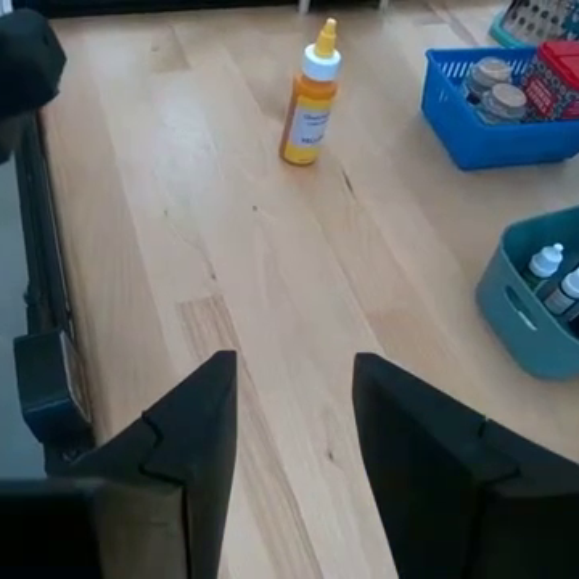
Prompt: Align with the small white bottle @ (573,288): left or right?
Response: Right

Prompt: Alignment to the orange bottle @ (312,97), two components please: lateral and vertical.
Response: Right by 36 millimeters, then up by 51 millimeters

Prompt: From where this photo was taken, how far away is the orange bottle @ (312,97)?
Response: Approx. 397 millimeters

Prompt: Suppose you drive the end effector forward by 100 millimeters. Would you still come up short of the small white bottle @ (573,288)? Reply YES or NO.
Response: YES

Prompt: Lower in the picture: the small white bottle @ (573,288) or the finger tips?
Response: The finger tips

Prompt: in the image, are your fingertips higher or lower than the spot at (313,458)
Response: Higher

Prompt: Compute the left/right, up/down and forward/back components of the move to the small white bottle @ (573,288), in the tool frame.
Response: Right by 215 millimeters, then down by 74 millimeters, then forward by 246 millimeters

